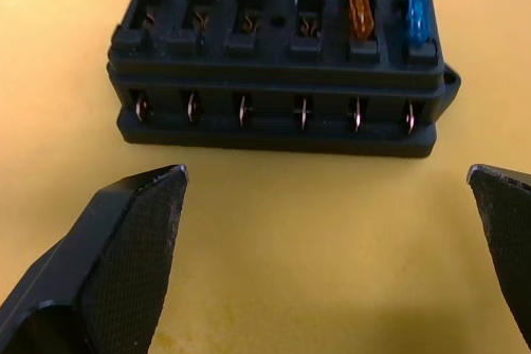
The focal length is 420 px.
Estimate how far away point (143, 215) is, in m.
0.075
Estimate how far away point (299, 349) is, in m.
0.097
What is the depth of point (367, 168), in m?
0.122
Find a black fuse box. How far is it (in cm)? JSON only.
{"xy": [230, 67], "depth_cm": 10.9}
